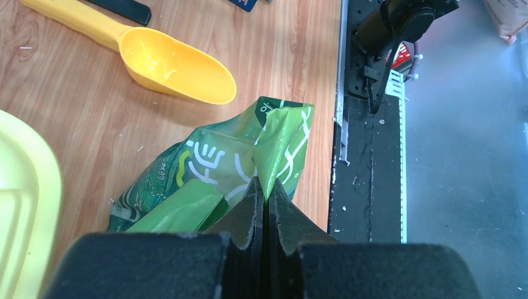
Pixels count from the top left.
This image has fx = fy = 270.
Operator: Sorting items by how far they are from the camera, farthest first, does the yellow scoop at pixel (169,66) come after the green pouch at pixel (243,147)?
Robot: no
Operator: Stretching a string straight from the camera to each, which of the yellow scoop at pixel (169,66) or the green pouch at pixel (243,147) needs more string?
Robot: the yellow scoop
